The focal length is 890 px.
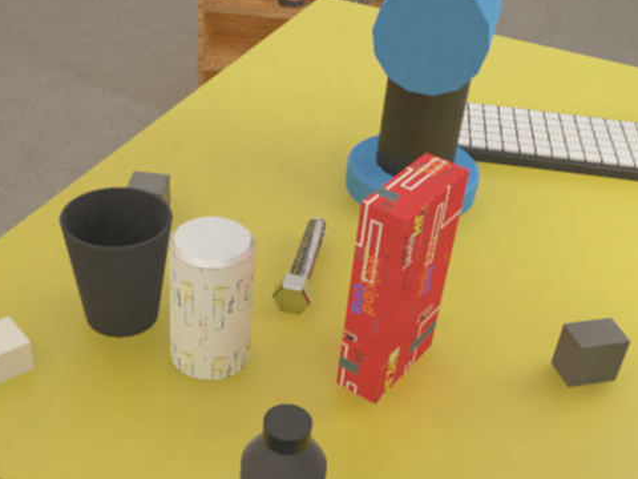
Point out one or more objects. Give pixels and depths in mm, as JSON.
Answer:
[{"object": "box", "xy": [399, 274], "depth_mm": 642}, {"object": "bolt", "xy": [297, 284], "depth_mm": 785}]

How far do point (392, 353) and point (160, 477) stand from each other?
0.665ft

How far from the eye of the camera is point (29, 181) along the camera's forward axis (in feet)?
8.108

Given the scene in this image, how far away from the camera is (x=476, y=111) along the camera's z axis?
1.128 meters

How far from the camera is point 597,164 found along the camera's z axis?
1.047 meters

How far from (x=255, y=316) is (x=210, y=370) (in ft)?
0.316

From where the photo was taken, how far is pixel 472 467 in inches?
26.40

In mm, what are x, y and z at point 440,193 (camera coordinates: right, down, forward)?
(87, -33, 647)

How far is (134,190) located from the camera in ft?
2.476

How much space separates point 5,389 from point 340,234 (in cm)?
36.8

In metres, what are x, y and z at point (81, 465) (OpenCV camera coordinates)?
(-0.173, 0.165, 0.638)

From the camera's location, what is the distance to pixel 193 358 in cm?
70.4

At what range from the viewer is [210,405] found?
0.698m

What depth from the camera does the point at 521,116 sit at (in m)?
1.126
